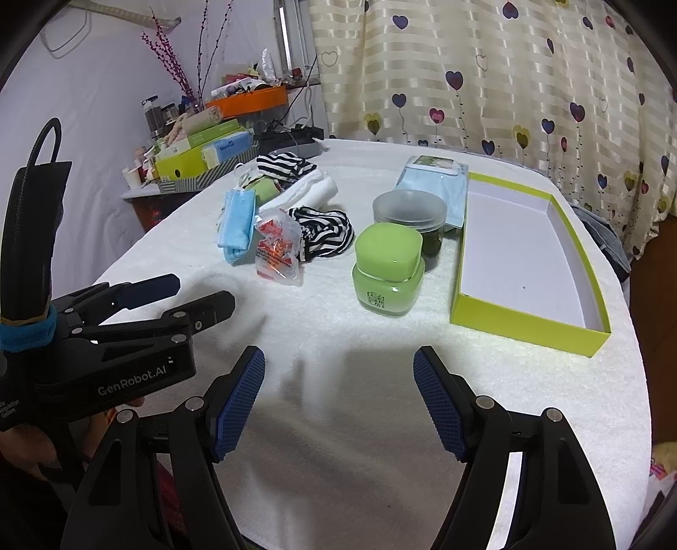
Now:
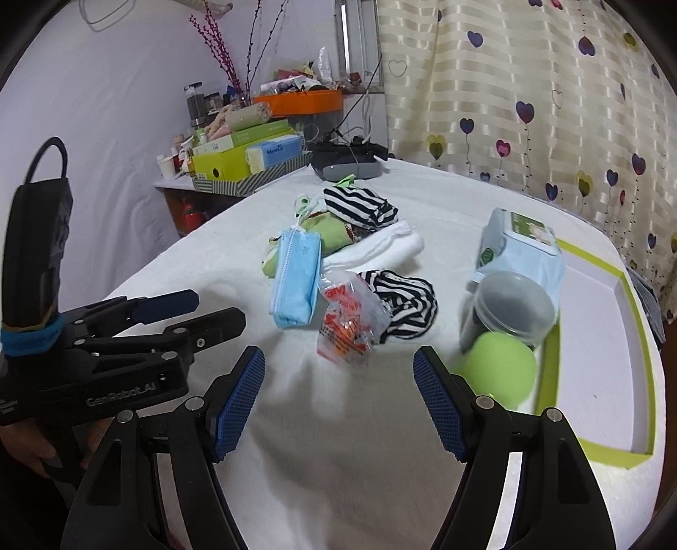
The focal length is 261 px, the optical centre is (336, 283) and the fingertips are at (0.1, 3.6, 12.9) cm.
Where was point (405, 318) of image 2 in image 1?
[323, 238]
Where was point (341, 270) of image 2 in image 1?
[270, 211]
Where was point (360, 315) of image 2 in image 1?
[283, 235]
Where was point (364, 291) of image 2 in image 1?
[285, 218]
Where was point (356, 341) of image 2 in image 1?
[283, 256]
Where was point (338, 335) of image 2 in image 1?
[269, 253]
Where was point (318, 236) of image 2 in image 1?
[253, 191]
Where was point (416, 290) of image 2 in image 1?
[332, 218]
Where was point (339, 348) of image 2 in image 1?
[271, 264]
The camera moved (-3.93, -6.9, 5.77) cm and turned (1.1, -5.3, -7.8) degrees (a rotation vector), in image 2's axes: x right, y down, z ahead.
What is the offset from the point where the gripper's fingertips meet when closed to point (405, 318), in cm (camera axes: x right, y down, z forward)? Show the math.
Same point in image 1: (323, 238)
Lens distortion: small
Without the rotation = (323, 238) rotated by (-1.1, 5.3, 7.8) degrees = (353, 243)
Parallax in y = 243 − 318 = -75 px
Pixels from centre = 243 − 283 = -40 px
Depth = (focal length × move down − pixels from centre × move ahead) ÷ parallax = (261 × (-6.9) − (-40) × 5.77) ÷ (-75) = (-1800.9 − (-230.8)) ÷ (-75) = -1570.1 ÷ (-75) = 20.9 cm
Right of the camera = (x − centre x) × depth ÷ focal length = (405 − 336) × 20.9 ÷ 261 = 5.5 cm
Down from the camera = (y − centre y) × depth ÷ focal length = (318 − 283) × 20.9 ÷ 261 = 2.8 cm
From the fingertips = (right, down, depth) − fingertips = (5.5, 2.8, 20.9) − (0.1, 3.6, 12.9) = (5.4, -0.8, 8.0) cm
If I closed now, would that point be between the fingertips? no
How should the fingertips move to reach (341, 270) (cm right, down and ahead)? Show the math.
Same point in image 1: (270, 211)
Lens distortion: too large to triangulate
Depth ≈ 21.8 cm
Right of the camera = (x − centre x) × depth ÷ focal length = (341 − 336) × 21.8 ÷ 261 = 0.4 cm
Down from the camera = (y − centre y) × depth ÷ focal length = (270 − 283) × 21.8 ÷ 261 = -1.1 cm
From the fingertips = (right, down, depth) − fingertips = (0.4, -1.1, 21.8) − (0.1, 3.6, 12.9) = (0.3, -4.7, 8.9) cm
If I closed now, would that point be between the fingertips? no
